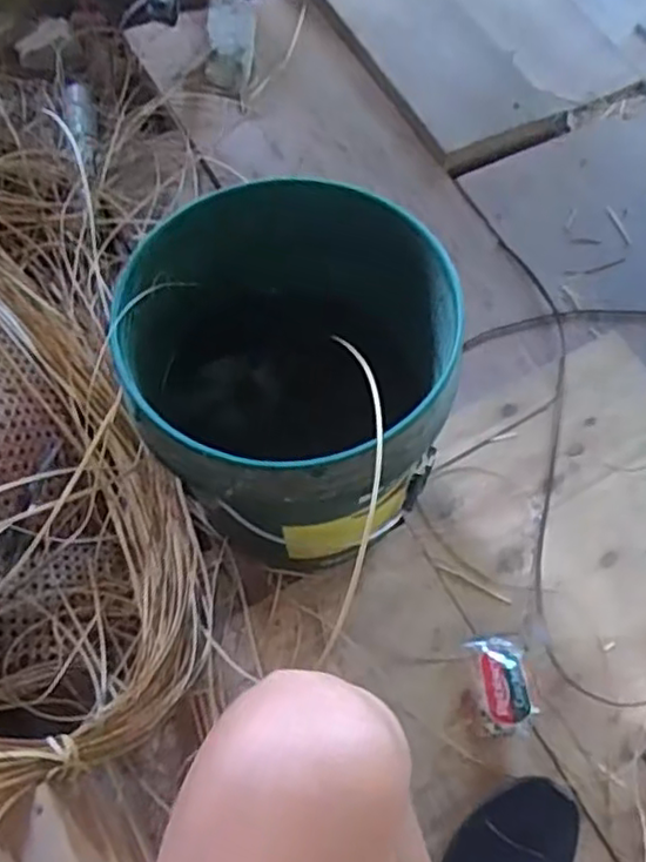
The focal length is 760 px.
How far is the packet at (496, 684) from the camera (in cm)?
81.1
